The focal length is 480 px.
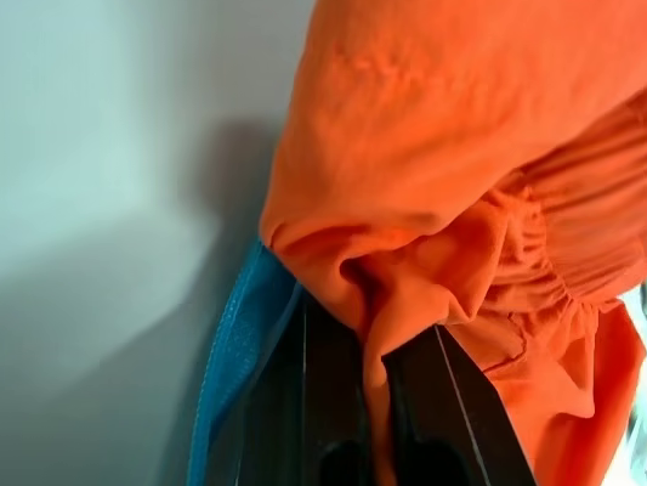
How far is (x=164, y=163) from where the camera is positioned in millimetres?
78

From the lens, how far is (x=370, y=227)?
68mm

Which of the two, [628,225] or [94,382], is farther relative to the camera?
[628,225]

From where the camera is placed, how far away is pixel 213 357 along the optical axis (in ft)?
0.240

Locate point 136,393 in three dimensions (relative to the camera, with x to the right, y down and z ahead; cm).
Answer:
(-3.1, 2.5, 7.8)

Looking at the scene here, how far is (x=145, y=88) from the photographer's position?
7.6 centimetres

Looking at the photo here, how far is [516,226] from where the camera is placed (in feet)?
0.306

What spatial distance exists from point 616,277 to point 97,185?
4.81 inches

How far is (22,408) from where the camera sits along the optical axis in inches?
2.67

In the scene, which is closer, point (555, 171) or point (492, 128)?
point (492, 128)

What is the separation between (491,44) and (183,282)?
0.060 m

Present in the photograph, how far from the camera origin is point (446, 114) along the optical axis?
62 millimetres

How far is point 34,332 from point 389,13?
64 millimetres

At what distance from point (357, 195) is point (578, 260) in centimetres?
7.4

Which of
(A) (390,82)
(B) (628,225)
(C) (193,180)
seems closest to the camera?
(A) (390,82)

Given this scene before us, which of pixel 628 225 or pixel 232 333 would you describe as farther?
pixel 628 225

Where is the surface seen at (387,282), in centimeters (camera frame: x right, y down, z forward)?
(0.9, 0.6, 7.0)

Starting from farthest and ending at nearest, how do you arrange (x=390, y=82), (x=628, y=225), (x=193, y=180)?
(x=628, y=225) > (x=193, y=180) > (x=390, y=82)

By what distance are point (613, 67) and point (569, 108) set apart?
1.0 cm

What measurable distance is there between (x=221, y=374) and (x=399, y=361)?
2.8 cm

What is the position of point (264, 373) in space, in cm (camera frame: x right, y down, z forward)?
(-0.8, 1.8, 6.6)

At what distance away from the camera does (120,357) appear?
7.6cm

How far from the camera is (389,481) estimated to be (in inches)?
2.47
